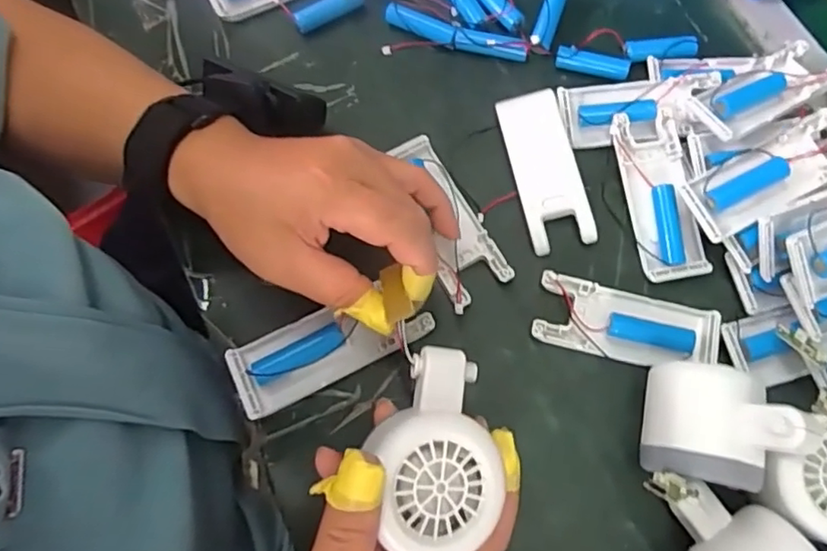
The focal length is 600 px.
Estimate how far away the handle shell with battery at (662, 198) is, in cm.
37.1
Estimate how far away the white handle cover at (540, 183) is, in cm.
37.5
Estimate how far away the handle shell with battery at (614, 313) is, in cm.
34.7
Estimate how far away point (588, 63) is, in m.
0.40
